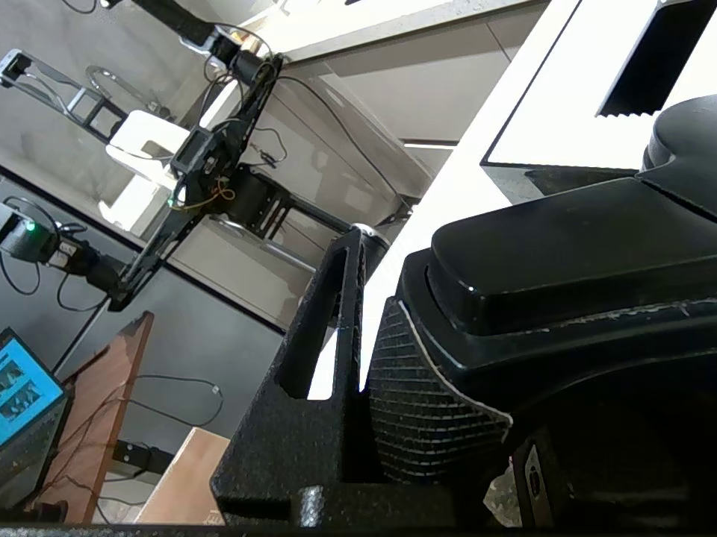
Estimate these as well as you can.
[request] Could you tell me how far apart pixel (x=237, y=230) and pixel (x=513, y=30) really are? (in mm) Digits only.
[reply] 831
[request] How far apart, point to point, are pixel (x=284, y=39) and pixel (x=87, y=268)? (in mm) Digits only.
[reply] 792
[request] Now determine: pixel (x=87, y=268) or pixel (x=42, y=505), which is farther from the camera?
[reply] pixel (x=87, y=268)
[request] Please compute the straight-line distance between pixel (x=541, y=118) and pixel (x=459, y=109). (in mm) Digits only.
[reply] 924
[request] Which has more distance from the camera: pixel (x=513, y=30) or pixel (x=459, y=109)?
[reply] pixel (x=459, y=109)
